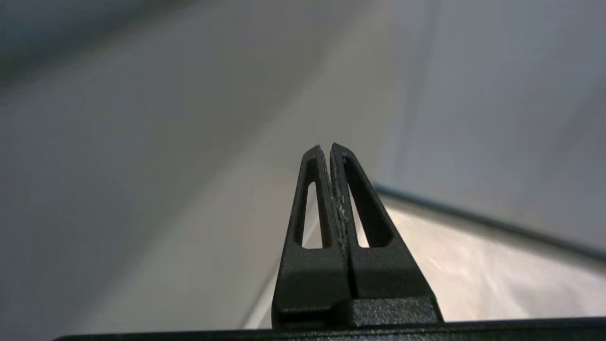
The real-world distance between point column 315, row 121 and point column 351, row 73 is approximately 11 centimeters.
In this image, the depth of point column 159, row 147 is roughly 20 centimeters.
Between point column 315, row 121 and point column 220, row 121, the more distant from the lens is point column 315, row 121.
The camera is separated from point column 351, row 73 by 46 centimeters.
